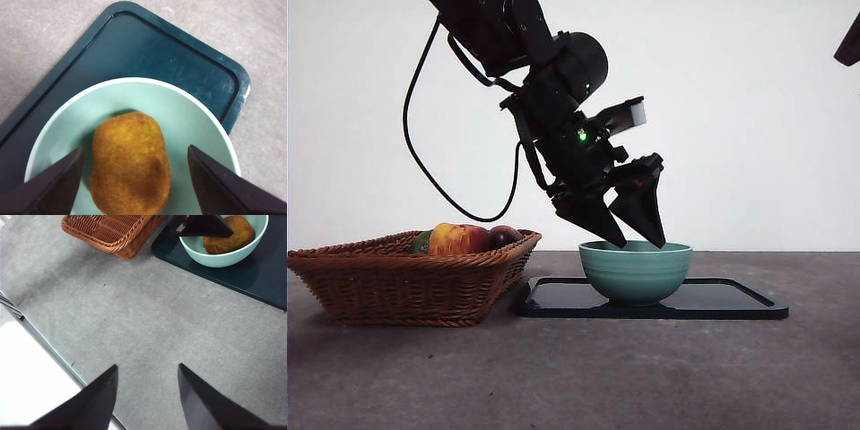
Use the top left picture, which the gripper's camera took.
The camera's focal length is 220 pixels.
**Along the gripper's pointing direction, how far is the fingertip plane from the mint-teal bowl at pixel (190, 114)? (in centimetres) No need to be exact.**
3 centimetres.

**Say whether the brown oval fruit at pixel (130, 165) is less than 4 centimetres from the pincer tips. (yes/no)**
Yes.

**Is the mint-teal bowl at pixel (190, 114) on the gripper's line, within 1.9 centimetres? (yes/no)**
No.

